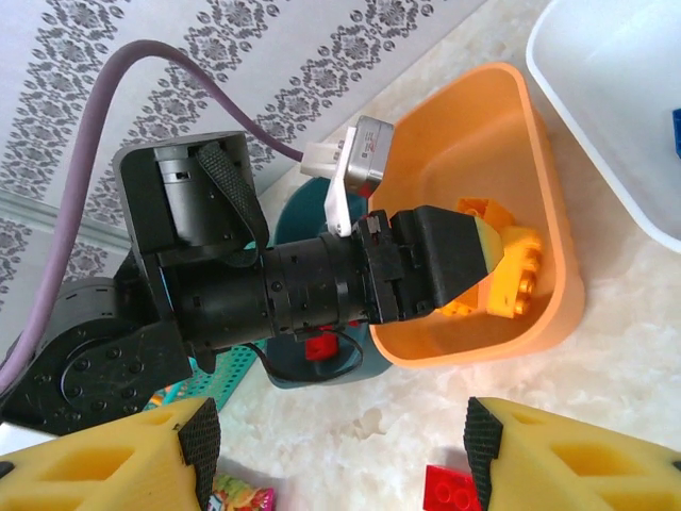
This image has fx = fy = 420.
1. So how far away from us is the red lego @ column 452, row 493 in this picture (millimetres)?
The red lego @ column 452, row 493 sits about 302 mm away.
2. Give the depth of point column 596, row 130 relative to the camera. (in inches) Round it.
Roughly 12 in from the viewpoint.
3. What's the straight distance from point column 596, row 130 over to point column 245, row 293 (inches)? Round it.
They're about 11 in apart.
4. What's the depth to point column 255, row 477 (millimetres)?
518 mm or so.
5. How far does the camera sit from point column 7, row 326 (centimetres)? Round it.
It's roughly 71 cm from the lens.
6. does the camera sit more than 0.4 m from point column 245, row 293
No
